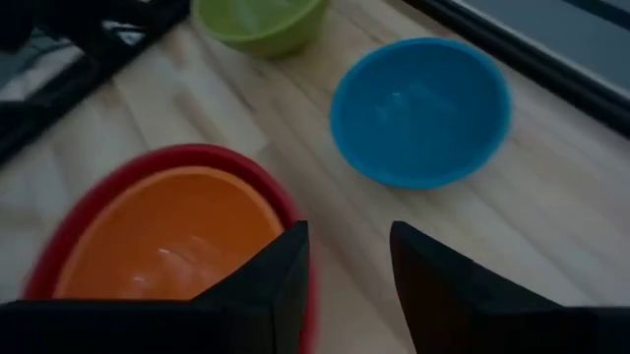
1. The yellow-green bowl @ (258, 20) or the red bowl @ (81, 218): which one is nearer the camera?
red bowl
2. the blue bowl @ (421, 108), width
I need it in cm. Digits only.
15.5
3. Say how far the red bowl @ (81, 218) is from the orange bowl @ (162, 241). I need it in cm. Digits only.
7.7
